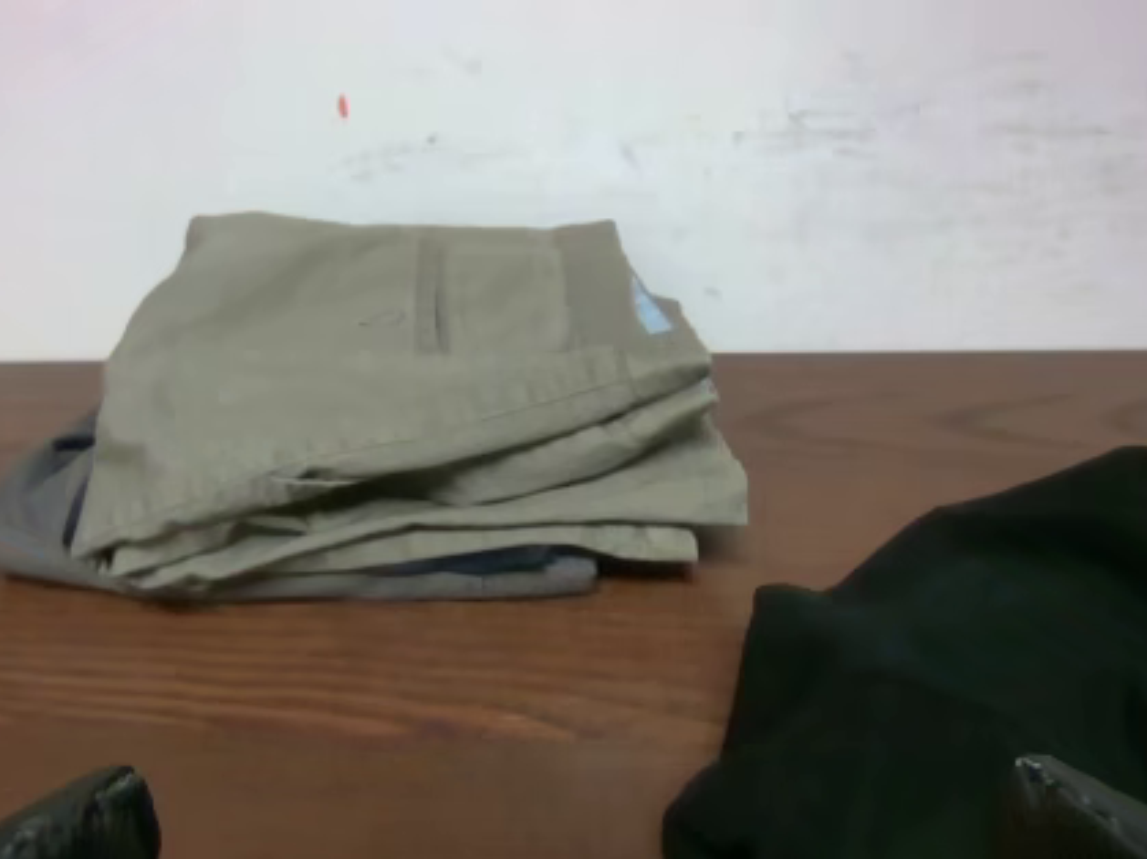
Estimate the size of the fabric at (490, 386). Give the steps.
Real span: about 25.7 cm
Opposite edges: (102, 411), (708, 373)
Apparent span = sqrt((708 - 102)^2 + (411 - 373)^2) = 607 px
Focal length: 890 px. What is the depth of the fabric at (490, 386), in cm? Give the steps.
Distance from the camera = focal length * real span / apparent span = 890 * 25.7 / 607 = 37.7 cm
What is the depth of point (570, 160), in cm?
55.6
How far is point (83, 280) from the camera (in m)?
0.618
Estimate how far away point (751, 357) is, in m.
0.608
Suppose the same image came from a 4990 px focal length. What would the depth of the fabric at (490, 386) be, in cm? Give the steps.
Distance from the camera = focal length * real span / apparent span = 4990 * 25.7 / 607 = 211.3 cm
